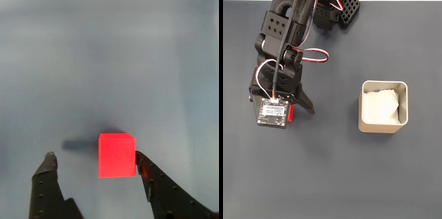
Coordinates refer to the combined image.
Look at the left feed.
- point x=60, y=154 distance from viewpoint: 5.6 inches
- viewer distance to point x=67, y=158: 5.6 inches
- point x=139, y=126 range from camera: 5.7 inches
